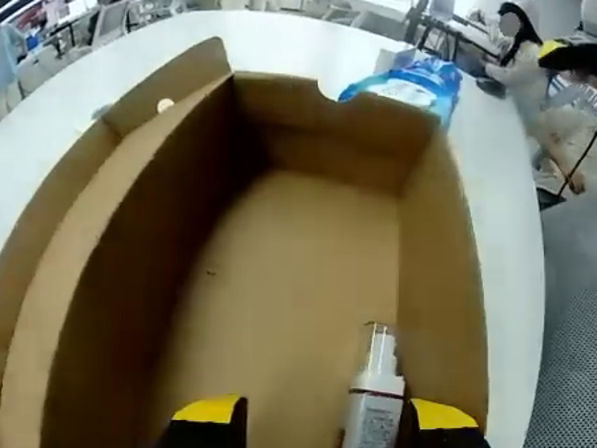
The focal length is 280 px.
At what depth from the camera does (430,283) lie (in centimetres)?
13.7

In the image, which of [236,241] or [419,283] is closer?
[419,283]

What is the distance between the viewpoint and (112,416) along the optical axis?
89 mm

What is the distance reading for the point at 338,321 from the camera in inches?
6.47

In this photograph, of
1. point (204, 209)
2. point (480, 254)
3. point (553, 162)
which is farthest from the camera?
point (553, 162)

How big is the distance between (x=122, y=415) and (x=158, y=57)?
1.910 feet

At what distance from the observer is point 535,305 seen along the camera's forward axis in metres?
0.186

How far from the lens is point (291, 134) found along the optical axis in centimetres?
20.8

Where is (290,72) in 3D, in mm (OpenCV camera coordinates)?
(-17, -235, 387)

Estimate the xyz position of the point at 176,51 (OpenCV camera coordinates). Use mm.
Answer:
(-254, -364, 456)

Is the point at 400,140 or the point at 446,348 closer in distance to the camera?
the point at 446,348

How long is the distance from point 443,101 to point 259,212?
0.279 m

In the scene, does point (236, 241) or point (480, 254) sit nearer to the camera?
point (236, 241)

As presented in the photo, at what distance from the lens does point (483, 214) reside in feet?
0.803

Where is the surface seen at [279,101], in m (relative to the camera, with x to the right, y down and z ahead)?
(-0.015, -0.088, 0.187)

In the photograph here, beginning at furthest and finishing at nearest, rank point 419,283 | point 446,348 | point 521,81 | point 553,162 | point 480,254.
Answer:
point 521,81 → point 553,162 → point 480,254 → point 419,283 → point 446,348

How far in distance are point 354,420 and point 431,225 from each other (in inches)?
4.64

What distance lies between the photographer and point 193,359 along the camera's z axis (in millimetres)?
143

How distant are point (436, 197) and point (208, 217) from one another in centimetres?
15.4

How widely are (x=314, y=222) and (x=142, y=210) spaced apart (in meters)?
0.123

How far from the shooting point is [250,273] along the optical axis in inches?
7.07

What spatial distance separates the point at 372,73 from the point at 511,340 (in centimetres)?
41.6

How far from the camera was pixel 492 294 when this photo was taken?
0.190 metres
